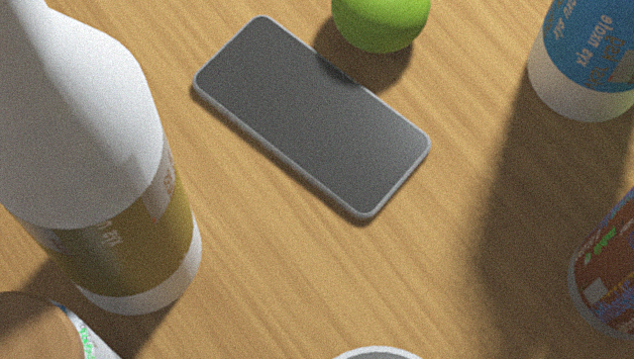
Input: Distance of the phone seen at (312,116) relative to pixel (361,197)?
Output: approx. 6.1 centimeters
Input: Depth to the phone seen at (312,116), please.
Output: approx. 55.0 centimeters
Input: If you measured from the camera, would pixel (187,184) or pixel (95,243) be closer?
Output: pixel (95,243)
